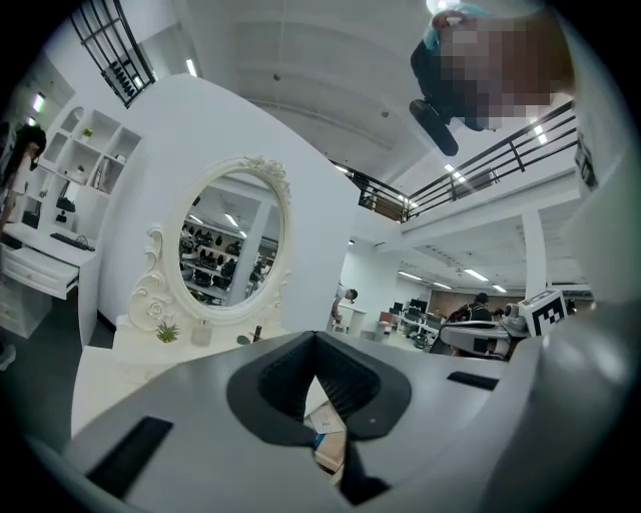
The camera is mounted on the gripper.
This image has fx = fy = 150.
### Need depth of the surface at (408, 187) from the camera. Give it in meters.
4.29 meters

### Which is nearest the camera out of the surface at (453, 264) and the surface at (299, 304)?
the surface at (299, 304)

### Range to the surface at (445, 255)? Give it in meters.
3.33 meters

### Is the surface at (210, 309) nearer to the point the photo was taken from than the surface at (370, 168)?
yes

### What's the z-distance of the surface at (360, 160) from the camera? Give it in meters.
4.66 meters

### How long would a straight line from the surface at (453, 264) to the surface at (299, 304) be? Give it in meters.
4.58 meters

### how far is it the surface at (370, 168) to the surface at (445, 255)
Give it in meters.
3.73 meters

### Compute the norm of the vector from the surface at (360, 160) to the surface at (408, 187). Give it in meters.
1.87 meters

